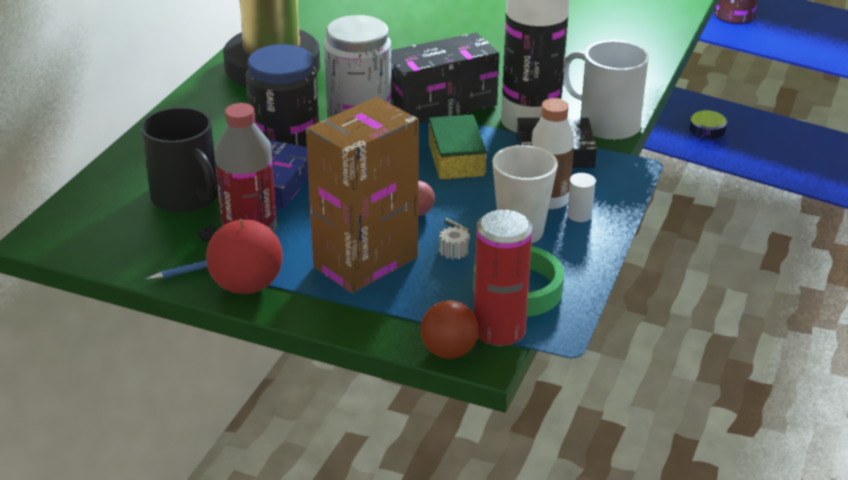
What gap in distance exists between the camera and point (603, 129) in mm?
1645

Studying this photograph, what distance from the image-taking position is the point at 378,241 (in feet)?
4.525

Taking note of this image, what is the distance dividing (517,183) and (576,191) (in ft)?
0.332

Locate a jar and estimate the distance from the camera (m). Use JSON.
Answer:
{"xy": [283, 92], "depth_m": 1.554}

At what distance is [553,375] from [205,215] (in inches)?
42.68

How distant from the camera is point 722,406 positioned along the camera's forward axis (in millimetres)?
2368

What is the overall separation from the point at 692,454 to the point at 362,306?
1.084m

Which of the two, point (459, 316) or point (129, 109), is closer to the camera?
point (459, 316)

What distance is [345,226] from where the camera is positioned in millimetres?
1342

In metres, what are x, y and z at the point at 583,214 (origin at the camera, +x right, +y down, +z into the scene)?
(0.180, -0.029, 1.492)

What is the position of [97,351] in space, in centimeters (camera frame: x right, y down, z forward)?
(-45.7, 15.6, 184.8)

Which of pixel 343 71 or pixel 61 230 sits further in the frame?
pixel 343 71

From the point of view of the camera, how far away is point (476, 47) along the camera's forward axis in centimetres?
167.9

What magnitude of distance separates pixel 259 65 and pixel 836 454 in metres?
1.286

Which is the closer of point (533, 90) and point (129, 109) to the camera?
point (533, 90)

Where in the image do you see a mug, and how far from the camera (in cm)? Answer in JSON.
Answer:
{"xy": [181, 161], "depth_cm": 147.2}

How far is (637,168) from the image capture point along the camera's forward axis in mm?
1591

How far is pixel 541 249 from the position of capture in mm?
1412

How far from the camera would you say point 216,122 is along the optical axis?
1677 mm
